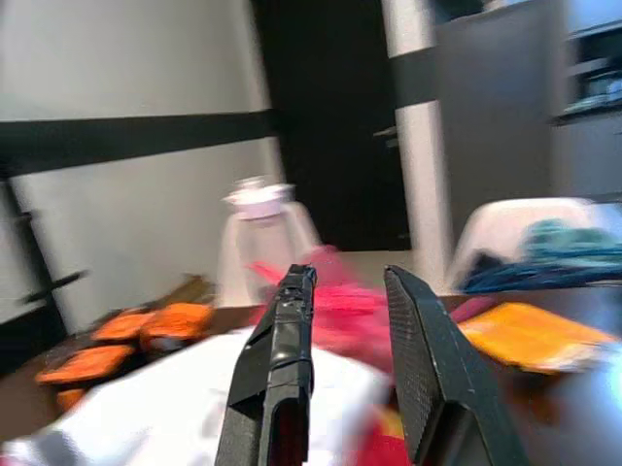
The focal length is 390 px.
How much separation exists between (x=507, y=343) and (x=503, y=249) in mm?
557

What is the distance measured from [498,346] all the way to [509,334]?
32 mm

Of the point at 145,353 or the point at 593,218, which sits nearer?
the point at 145,353

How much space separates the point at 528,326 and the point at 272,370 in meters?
0.472

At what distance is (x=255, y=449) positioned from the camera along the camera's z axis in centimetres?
6.1

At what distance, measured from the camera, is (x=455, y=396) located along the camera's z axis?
2.51 inches

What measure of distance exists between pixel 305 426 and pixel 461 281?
880mm

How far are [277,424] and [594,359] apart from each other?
43.8 cm

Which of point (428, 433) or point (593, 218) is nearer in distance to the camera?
point (428, 433)

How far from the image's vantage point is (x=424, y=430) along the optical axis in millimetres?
68

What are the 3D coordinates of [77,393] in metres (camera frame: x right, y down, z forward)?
(-0.249, 0.180, 0.418)

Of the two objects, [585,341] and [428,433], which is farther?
[585,341]

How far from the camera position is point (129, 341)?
484mm

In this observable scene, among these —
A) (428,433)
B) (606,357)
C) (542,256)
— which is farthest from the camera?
(542,256)

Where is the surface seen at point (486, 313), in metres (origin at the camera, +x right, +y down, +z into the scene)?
(0.228, 0.113, 0.504)

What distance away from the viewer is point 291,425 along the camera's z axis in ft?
0.212

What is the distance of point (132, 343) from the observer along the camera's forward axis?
0.481m

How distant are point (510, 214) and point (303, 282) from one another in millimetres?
949

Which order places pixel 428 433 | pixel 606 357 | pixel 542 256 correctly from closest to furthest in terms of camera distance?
pixel 428 433
pixel 606 357
pixel 542 256

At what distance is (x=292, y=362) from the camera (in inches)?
2.83

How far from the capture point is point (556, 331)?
1.414 ft

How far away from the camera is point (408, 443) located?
0.245ft

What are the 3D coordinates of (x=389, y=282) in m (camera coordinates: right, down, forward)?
(0.021, 0.015, 0.103)
